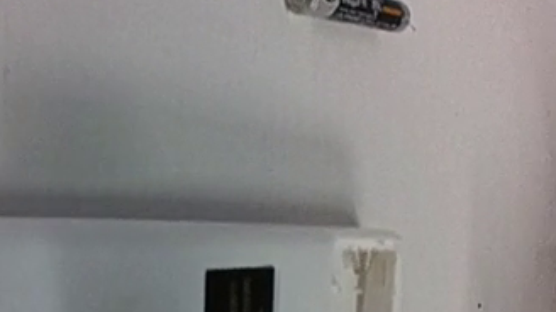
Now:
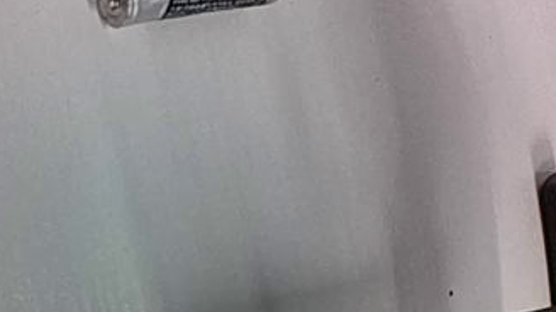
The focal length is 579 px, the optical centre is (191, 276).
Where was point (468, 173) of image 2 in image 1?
[509, 213]
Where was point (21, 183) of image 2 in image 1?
[215, 96]
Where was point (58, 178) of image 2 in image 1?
[239, 102]
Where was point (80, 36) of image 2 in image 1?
[271, 11]
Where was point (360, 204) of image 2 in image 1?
[427, 202]
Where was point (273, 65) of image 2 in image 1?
[388, 77]
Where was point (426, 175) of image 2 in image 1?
[477, 201]
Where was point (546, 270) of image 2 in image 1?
out of view
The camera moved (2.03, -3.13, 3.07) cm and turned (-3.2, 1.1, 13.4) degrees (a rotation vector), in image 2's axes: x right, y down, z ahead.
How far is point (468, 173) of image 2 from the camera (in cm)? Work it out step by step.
Same point in image 1: (509, 213)
Lens distortion: too large to triangulate
Depth by eye ≈ 18.2 cm
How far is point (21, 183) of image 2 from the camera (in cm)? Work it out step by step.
Same point in image 1: (215, 96)
Lens distortion: too large to triangulate
Depth by eye ≈ 9.1 cm
